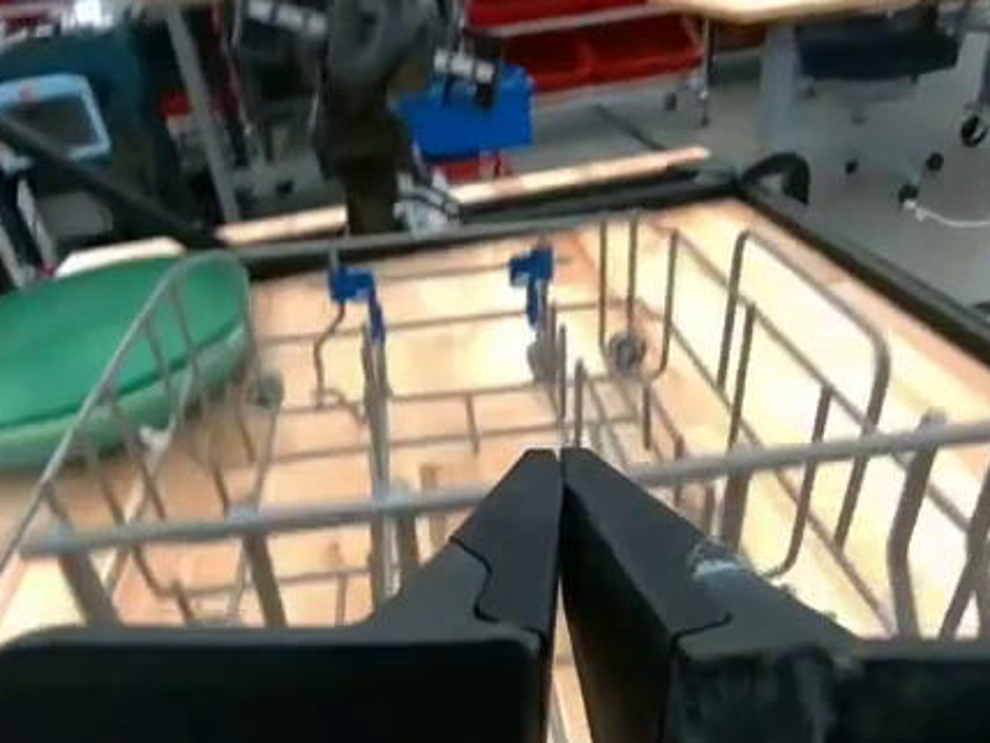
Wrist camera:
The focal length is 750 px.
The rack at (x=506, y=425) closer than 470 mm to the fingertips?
Yes
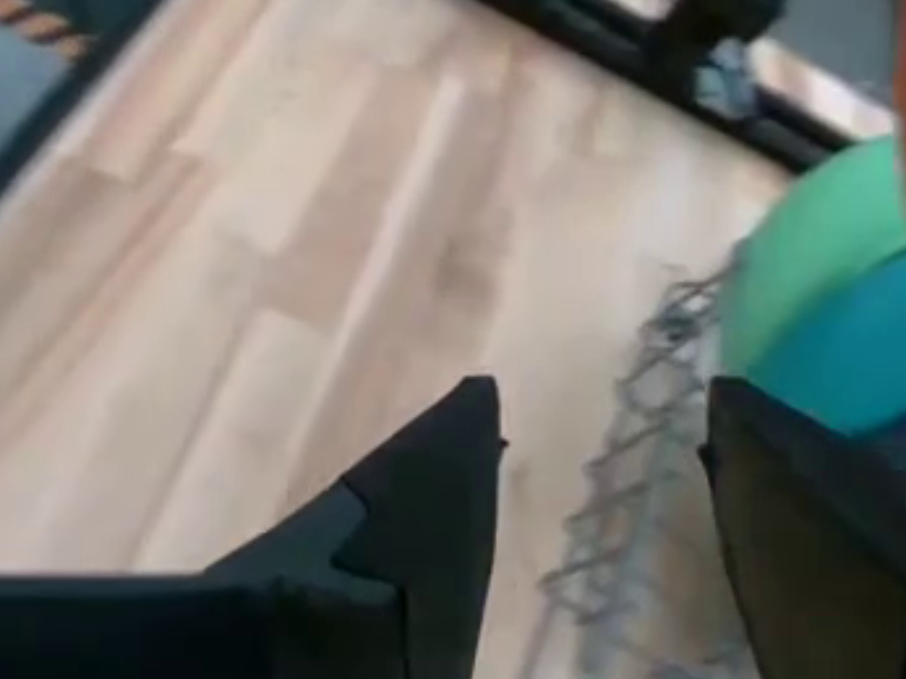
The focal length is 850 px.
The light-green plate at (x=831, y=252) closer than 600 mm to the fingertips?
Yes
